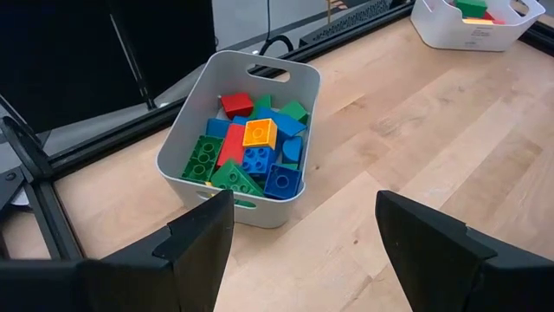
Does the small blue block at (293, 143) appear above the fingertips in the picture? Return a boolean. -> True
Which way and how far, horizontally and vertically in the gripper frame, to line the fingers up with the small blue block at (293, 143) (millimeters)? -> 6 mm right, then 43 mm down
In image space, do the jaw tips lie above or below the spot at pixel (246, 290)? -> Above
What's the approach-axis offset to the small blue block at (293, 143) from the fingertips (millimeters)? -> 231 mm
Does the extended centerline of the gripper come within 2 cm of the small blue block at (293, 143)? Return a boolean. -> False
